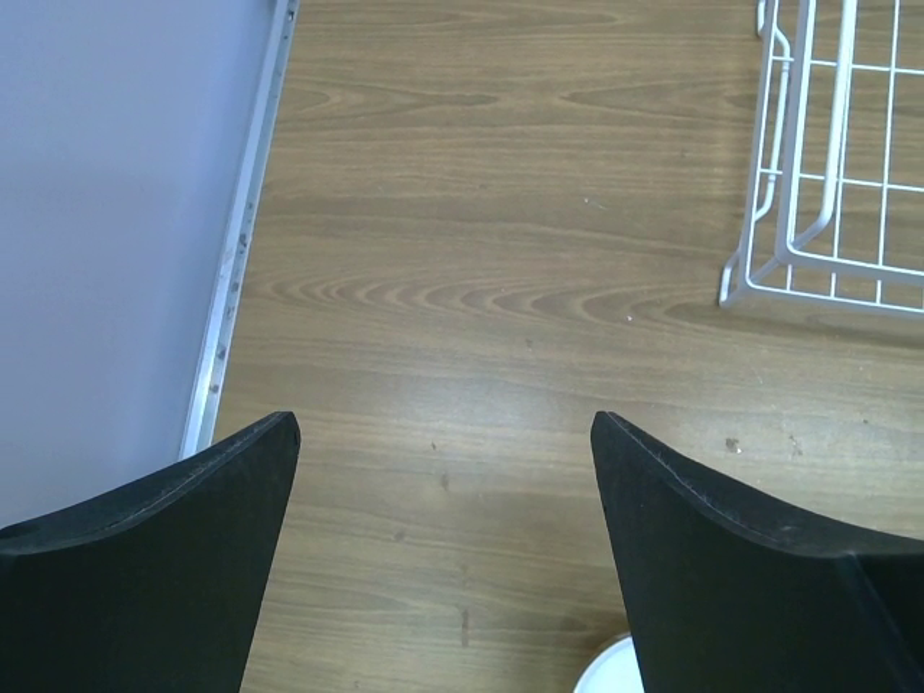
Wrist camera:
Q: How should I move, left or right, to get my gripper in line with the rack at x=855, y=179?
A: right
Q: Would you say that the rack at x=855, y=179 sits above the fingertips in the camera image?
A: yes
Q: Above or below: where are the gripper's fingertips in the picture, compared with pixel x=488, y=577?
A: above
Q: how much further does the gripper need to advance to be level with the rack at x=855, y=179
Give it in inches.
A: 10.8in
